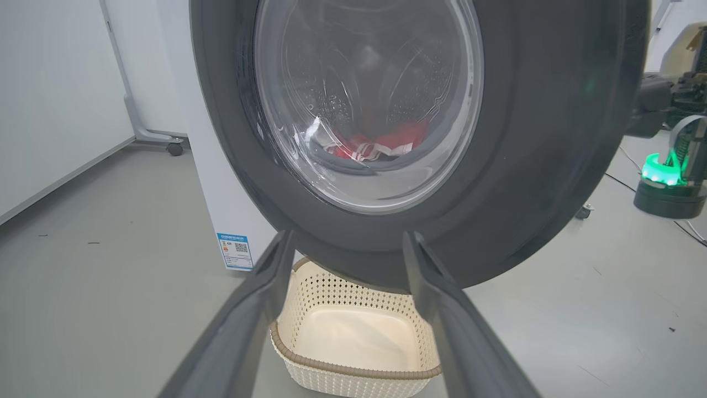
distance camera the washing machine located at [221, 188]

509 mm

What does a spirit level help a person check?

It helps check whether a surface is perfectly horizontal or vertical.

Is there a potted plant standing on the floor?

No, there is no potted plant on the floor.

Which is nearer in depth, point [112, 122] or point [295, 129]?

point [295, 129]

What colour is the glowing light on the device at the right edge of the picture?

Green

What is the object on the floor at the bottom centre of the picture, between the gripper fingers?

A basket

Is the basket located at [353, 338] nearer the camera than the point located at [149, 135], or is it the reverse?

the basket

